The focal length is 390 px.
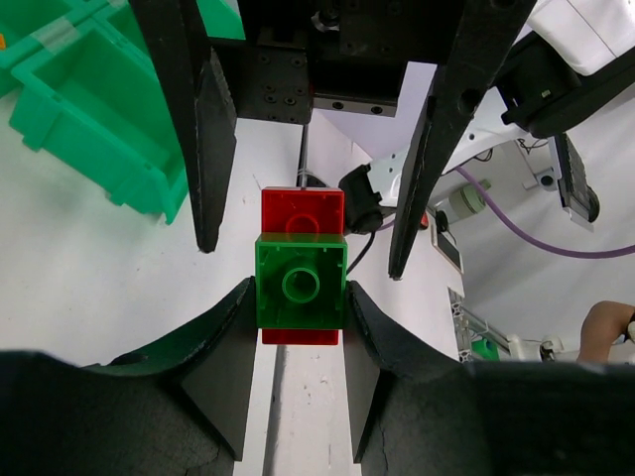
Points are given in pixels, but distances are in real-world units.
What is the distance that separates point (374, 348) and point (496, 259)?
59.15 inches

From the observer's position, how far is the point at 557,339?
3.498ft

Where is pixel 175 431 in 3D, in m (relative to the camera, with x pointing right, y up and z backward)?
(-0.023, -0.031, -0.062)

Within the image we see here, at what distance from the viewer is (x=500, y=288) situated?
59.39 inches

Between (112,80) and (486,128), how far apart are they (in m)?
0.42

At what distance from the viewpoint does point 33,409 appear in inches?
1.38

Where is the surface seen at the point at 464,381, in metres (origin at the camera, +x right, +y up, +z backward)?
(0.013, -0.013, -0.034)

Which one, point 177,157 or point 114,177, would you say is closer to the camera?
point 114,177

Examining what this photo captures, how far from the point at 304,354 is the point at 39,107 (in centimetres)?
39.7

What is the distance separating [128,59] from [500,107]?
0.40m

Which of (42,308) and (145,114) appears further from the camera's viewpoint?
(145,114)

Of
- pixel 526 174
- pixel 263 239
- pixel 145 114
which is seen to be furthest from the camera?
pixel 526 174

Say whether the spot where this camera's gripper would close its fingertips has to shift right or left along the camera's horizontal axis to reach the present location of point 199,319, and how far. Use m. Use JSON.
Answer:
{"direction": "left", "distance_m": 0.024}

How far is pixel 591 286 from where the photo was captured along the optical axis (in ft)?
4.60

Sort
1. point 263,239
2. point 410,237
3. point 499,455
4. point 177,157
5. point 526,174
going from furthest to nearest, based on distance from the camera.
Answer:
point 526,174, point 177,157, point 410,237, point 263,239, point 499,455

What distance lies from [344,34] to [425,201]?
7.3cm

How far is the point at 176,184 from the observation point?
1.400 ft

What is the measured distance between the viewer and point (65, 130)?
352 mm

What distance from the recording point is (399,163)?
0.51 meters

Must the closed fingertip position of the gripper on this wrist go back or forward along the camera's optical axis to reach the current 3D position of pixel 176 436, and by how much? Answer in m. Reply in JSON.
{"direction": "back", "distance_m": 0.086}

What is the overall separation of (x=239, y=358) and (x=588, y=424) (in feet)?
0.29

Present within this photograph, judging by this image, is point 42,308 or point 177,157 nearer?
point 42,308

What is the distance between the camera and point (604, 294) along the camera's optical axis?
1406mm

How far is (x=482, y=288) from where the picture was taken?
153.0 centimetres

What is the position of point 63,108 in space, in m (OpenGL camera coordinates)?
(-0.216, 0.112, -0.327)

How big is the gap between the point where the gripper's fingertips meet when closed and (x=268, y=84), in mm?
97

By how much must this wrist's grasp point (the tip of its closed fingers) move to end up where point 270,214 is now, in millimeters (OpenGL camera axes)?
(-12, 28, -1)
